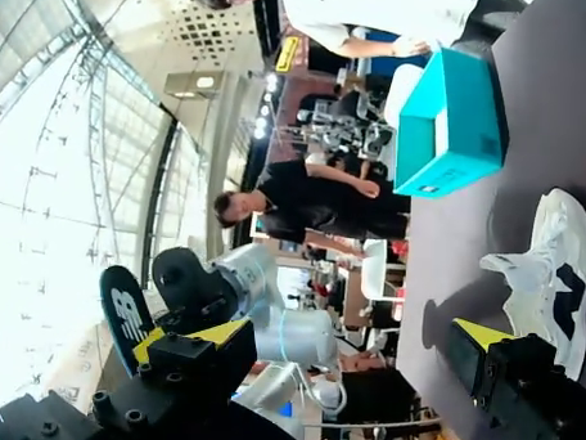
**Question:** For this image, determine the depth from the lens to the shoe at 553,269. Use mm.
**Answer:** 203 millimetres

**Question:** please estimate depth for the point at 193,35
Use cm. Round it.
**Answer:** 479 centimetres

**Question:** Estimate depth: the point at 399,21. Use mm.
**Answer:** 670 millimetres

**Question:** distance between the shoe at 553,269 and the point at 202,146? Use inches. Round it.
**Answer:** 266 inches

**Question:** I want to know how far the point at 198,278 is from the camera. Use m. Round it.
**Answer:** 0.30 metres

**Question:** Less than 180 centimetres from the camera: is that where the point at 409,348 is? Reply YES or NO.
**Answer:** YES

